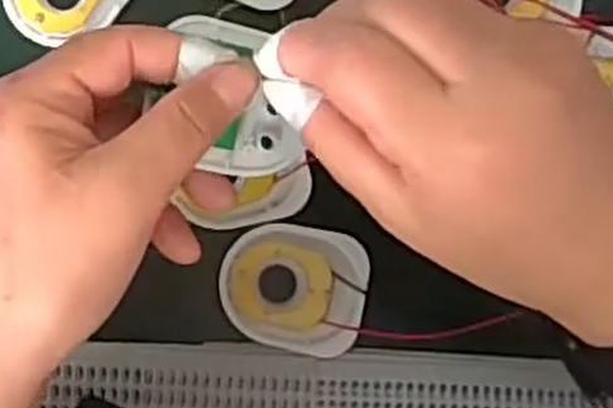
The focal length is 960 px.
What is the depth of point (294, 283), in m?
0.38
